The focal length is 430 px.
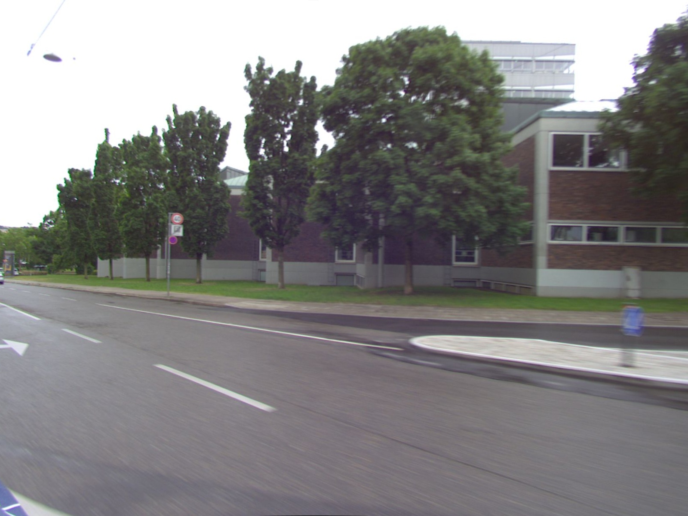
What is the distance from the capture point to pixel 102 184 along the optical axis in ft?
150

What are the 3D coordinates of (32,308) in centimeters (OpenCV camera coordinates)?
(-1263, 199, 1662)

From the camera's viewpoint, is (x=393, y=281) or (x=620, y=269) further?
(x=393, y=281)

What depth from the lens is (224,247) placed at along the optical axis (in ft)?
132

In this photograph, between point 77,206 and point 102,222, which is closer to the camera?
point 102,222

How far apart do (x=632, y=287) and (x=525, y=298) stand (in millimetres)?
5572

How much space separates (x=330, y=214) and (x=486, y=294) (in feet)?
27.1

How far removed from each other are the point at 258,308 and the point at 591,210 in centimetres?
1550

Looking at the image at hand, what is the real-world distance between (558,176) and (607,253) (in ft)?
13.3

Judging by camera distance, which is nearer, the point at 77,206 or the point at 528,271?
the point at 528,271

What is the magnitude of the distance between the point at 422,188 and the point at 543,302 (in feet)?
20.6

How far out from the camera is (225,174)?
47859mm

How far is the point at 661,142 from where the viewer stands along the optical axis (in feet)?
53.2

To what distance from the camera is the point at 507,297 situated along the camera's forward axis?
62.6 ft

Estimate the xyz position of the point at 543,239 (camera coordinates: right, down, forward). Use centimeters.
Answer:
(898, -81, 2004)

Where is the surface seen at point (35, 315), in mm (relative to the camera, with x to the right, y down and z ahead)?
(-10397, 1896, 13791)

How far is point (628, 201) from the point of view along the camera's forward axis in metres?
20.2

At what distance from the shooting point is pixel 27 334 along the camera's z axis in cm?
953

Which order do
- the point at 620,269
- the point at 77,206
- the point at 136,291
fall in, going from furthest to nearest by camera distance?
the point at 77,206 → the point at 136,291 → the point at 620,269

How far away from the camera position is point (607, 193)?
66.4 ft

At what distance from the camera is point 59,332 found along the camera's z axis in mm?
9778

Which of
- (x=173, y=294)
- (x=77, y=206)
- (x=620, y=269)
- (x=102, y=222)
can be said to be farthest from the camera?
(x=77, y=206)

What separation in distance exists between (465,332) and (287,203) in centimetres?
1875
